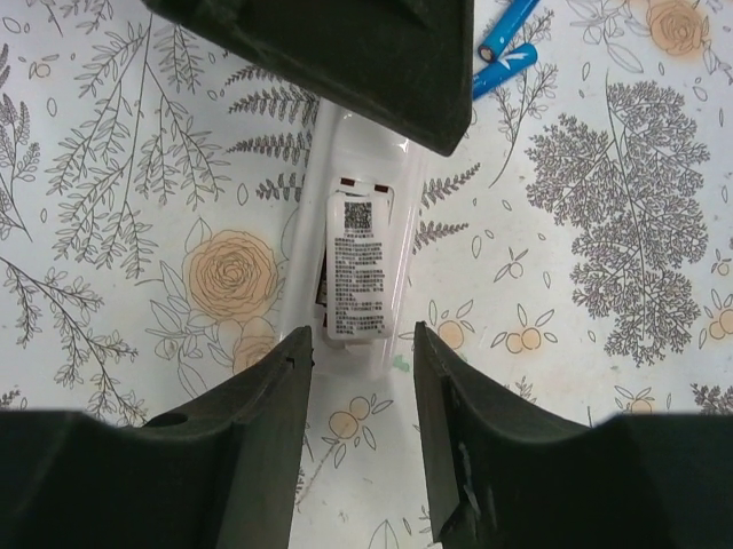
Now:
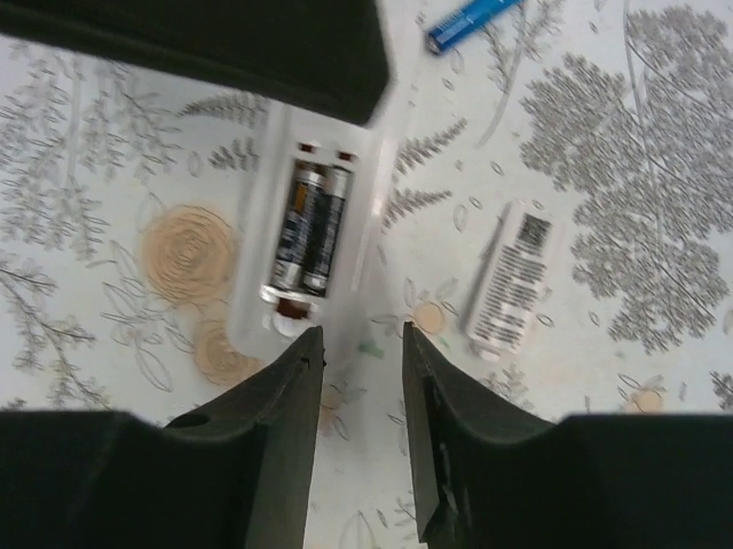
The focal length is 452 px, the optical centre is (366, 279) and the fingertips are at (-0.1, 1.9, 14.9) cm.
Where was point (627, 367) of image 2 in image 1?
[621, 379]
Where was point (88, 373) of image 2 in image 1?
[129, 387]
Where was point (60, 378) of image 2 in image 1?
[100, 391]
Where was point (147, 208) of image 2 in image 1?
[195, 232]
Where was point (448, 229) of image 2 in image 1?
[466, 256]
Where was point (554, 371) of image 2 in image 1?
[559, 382]
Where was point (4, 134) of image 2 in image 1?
[67, 162]
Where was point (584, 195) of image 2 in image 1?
[580, 229]
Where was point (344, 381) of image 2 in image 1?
[373, 393]
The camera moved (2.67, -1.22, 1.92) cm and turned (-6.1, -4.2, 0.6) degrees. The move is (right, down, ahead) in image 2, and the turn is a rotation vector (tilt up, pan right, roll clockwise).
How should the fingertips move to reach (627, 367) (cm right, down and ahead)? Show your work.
In image 1: (621, 379)
Lens distortion: small
Corrected for the turn = (621, 379) rotated by (6.1, 4.2, -0.6) degrees = (662, 330)
Shift in y = 330 - 367 = -37 px
Pixels from centre = 330 - 279 = 51 px
Depth = (focal length * move down - pixels from centre * move ahead) / shift = (452 * (-1.22) - 51 * 1.92) / (-37) = (-551.44 - 97.92) / (-37) = -649.36 / (-37) = 17.6 cm
Right of the camera = (x - centre x) * depth / focal length = (627 - 366) * 17.6 / 452 = 10.2 cm
Down from the camera = (y - centre y) * depth / focal length = (367 - 279) * 17.6 / 452 = 3.4 cm
From the fingertips = (right, down, depth) - fingertips = (10.2, 3.4, 17.6) - (-0.1, 1.9, 14.9) = (10.3, 1.5, 2.7) cm
If I closed now, would that point be between the fingertips? no
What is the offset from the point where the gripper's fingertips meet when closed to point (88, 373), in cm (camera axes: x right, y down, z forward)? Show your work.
In image 1: (129, 387)
Lens distortion: small
Corrected for the turn = (129, 387) rotated by (6.1, 4.2, -0.6) degrees = (175, 337)
Shift in x = 175 - 88 = 87 px
Pixels from centre = 175 - 366 = -191 px
Depth = (focal length * move right - pixels from centre * move ahead) / shift = (452 * 2.67 - (-191) * 1.92) / 87 = (1206.84 - (-366.72)) / 87 = 1573.56 / 87 = 18.1 cm
Right of the camera ~ -11.3 cm
Down from the camera ~ 3.8 cm
From the fingertips = (right, down, depth) - fingertips = (-11.3, 3.8, 18.1) - (-0.1, 1.9, 14.9) = (-11.2, 1.9, 3.2) cm
If I closed now, would that point be between the fingertips? no
